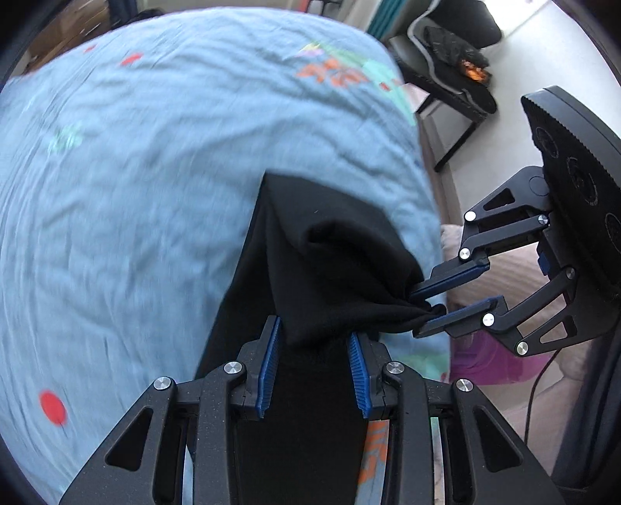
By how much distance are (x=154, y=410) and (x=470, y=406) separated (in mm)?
103

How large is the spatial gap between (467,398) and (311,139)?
0.892ft

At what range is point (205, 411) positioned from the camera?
54 mm

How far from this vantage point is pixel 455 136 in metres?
0.92

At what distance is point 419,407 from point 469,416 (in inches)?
0.77

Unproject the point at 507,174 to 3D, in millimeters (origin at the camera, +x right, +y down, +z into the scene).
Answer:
(750, -338, 638)

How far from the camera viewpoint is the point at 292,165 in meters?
0.23

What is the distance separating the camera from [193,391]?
0.215ft

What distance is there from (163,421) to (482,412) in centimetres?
10.2

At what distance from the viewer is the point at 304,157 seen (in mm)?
239

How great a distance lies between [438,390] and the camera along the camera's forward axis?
0.07m

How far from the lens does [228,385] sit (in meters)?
0.07

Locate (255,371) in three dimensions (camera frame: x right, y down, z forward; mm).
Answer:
(-21, 39, 78)

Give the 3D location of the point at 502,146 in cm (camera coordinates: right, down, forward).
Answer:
(76.3, -46.8, 64.1)

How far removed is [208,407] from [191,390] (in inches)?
0.59

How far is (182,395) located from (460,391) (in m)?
0.10

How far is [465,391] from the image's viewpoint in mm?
62

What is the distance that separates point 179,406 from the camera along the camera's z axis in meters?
0.06
